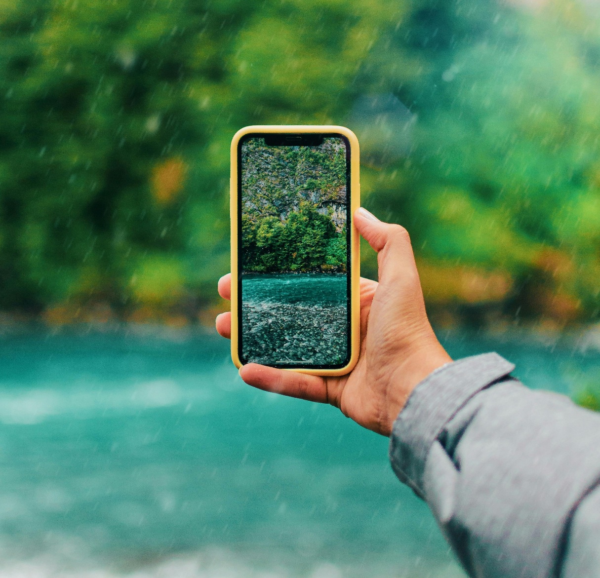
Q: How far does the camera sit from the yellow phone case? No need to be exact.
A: around 52 cm
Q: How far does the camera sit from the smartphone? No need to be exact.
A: around 53 cm
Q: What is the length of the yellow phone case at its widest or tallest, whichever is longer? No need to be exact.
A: around 15 cm
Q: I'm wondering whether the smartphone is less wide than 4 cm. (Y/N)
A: N
